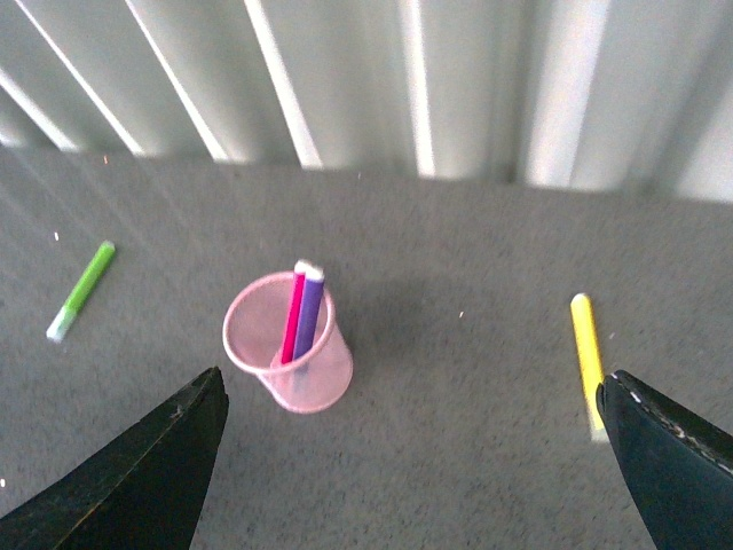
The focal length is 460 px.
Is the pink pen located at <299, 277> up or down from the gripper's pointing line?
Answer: down
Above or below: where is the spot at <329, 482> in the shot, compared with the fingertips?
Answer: below
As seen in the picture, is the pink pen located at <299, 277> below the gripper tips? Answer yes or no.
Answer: no
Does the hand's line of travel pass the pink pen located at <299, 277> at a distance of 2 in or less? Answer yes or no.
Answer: no
